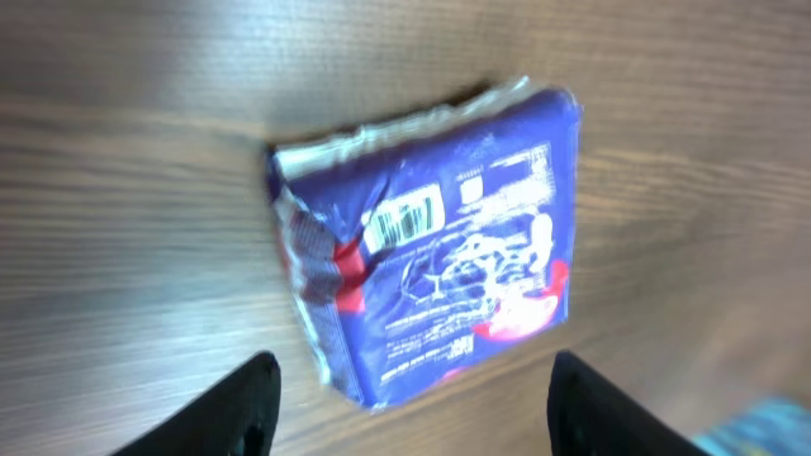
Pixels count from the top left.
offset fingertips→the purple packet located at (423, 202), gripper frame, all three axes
Roughly 0.7 cm to the right, 1.5 cm up and 6.9 cm forward.

